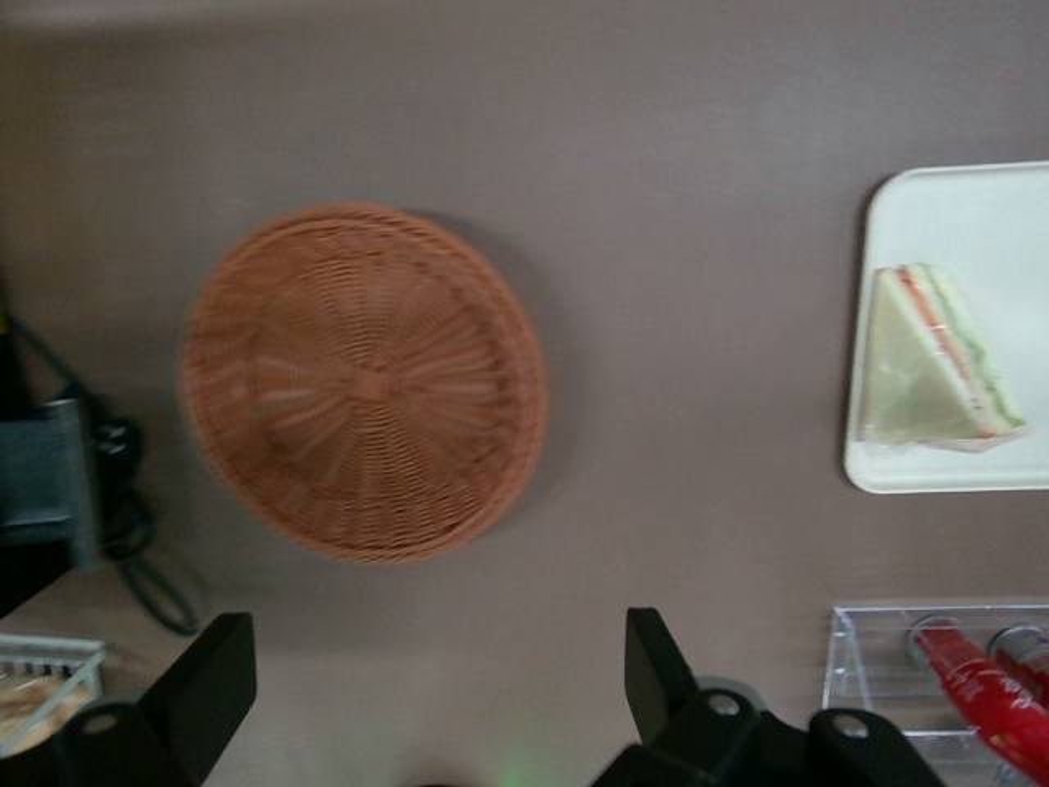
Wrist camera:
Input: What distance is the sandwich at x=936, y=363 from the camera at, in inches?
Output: Roughly 20.3 inches.
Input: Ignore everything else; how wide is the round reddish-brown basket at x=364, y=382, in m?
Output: It's about 0.292 meters across.
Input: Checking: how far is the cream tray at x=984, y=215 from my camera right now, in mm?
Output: I'd estimate 485 millimeters.
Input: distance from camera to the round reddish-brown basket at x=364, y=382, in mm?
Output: That's 541 millimeters.
